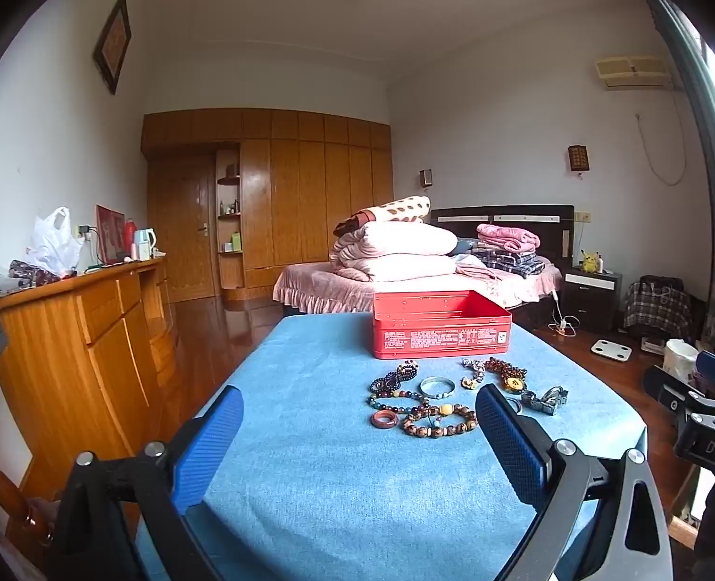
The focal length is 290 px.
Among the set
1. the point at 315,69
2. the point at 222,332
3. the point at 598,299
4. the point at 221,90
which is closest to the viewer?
the point at 598,299

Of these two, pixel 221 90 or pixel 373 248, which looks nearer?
pixel 373 248

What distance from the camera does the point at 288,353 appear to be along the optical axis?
1.679 ft

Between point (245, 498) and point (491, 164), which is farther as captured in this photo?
point (491, 164)

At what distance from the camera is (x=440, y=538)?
15.0 cm

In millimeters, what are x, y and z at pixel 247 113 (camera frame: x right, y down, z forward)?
(-1441, -2334, 3098)

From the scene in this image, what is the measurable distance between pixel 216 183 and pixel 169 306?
2.015 metres

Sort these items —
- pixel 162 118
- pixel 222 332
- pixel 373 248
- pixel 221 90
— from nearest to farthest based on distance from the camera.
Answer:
pixel 373 248 → pixel 222 332 → pixel 162 118 → pixel 221 90

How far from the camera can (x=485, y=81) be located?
2.526 meters

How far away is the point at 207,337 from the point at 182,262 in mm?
1903

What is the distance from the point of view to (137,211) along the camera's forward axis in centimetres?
270.4

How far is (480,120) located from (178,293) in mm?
4474

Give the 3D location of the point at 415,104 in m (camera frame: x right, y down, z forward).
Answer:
(0.844, -2.754, 3.569)

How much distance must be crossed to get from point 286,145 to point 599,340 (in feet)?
13.177

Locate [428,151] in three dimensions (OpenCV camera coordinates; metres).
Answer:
(0.958, -1.918, 3.574)

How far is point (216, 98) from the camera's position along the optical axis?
9.344 feet

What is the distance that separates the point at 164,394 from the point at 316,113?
386.2 cm

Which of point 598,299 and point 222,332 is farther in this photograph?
point 222,332

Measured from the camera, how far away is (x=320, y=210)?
382.3cm

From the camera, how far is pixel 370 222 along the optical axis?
145.4 cm

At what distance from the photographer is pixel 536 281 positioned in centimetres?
187.8

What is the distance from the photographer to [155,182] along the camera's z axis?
309.3 cm

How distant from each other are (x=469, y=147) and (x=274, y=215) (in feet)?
8.406
